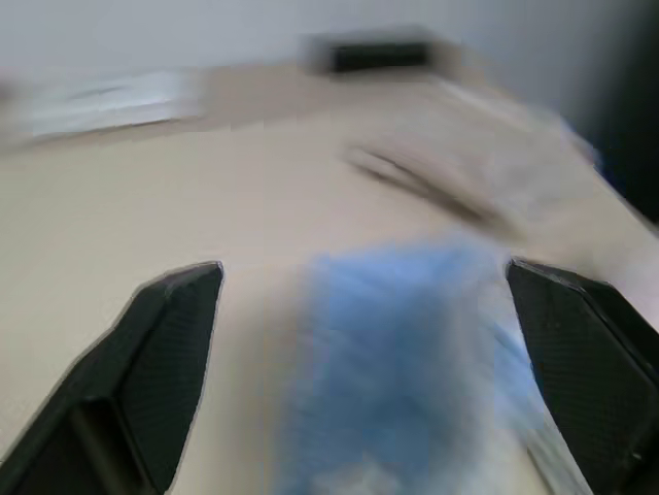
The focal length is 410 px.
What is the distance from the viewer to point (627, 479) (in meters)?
0.062

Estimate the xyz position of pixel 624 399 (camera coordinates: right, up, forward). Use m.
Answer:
(0.046, -0.023, 0.062)

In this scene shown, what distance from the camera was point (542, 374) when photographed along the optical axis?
86 mm

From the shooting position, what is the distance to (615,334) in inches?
2.54

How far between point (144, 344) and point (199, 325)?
0.022m

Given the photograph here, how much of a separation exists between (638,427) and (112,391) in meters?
0.078

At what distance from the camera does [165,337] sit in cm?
6.8

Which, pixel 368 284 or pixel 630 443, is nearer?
pixel 630 443

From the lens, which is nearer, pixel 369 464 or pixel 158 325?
pixel 158 325

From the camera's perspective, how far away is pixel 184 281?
8.1 cm

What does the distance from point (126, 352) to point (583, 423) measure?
7.9 cm

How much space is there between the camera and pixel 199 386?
0.083 meters

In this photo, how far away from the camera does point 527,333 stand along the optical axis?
9.3 cm

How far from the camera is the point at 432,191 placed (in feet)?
1.025

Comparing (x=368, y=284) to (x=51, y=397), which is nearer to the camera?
(x=51, y=397)

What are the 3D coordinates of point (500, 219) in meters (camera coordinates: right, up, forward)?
(0.122, 0.019, 0.281)

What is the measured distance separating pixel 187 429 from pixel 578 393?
0.073 m

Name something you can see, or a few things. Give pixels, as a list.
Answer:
- towel (402,361)
